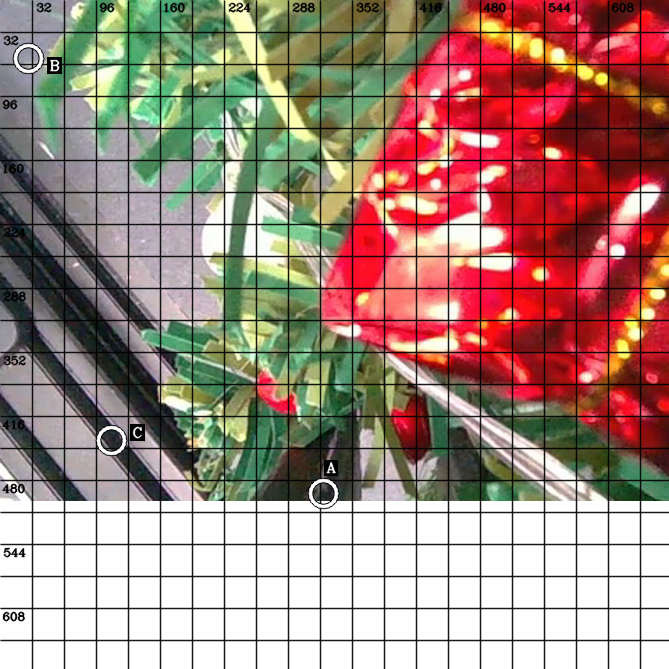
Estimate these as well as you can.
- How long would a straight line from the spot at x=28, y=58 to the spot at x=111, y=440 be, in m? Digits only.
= 0.173
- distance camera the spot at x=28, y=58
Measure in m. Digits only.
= 0.291
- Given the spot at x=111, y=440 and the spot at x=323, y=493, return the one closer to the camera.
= spot at x=323, y=493
